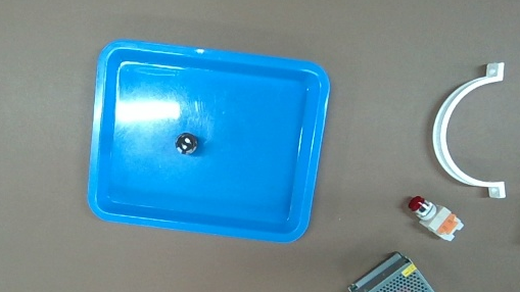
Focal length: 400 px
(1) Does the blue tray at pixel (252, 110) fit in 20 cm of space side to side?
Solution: No.
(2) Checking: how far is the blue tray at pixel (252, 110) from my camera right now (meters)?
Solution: Maybe 0.593 m.
